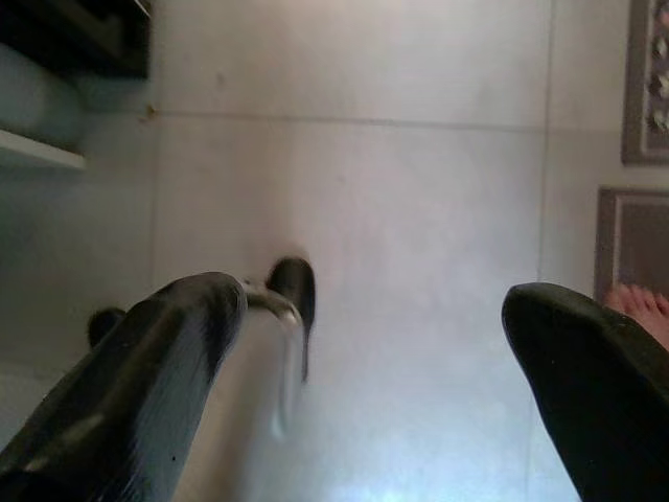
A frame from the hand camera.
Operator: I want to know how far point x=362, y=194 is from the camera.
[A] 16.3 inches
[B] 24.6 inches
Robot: B
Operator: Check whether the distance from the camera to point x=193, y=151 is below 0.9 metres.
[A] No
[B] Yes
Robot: B
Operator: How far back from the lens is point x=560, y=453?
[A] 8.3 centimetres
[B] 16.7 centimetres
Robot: A
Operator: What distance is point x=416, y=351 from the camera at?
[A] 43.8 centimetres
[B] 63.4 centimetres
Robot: B
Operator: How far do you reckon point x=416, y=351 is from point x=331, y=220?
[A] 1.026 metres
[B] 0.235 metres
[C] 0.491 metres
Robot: B
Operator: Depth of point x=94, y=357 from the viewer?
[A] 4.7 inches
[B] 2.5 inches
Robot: B
